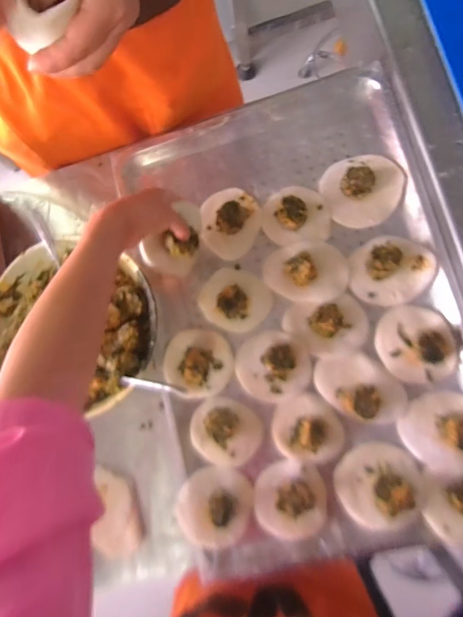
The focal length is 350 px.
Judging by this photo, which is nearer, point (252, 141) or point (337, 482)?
point (337, 482)

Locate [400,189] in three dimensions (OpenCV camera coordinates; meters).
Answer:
(0.215, -0.152, 0.442)

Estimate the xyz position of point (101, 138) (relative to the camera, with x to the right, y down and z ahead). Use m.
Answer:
(-0.190, -0.250, 0.511)

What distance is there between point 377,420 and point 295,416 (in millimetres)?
99

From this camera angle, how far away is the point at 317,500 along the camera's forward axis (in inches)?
16.62

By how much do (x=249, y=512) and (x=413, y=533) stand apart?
0.623 feet

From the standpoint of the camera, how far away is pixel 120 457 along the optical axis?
1.513 ft

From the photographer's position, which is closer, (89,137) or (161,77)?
(161,77)

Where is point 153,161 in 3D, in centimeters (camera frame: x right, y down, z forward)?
(-11.0, -20.7, 48.9)

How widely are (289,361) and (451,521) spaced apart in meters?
0.250

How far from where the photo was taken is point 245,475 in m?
0.439

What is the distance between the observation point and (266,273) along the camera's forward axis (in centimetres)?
46.1

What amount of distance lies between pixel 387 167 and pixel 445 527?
16.99 inches

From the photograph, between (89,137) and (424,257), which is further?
(89,137)

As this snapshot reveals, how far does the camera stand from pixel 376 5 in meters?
0.448

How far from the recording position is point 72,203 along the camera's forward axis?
0.536m

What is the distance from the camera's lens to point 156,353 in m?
0.456

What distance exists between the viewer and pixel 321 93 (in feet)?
1.511

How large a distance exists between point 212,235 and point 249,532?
14.96 inches

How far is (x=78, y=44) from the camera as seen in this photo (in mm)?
242

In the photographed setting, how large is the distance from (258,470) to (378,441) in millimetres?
152
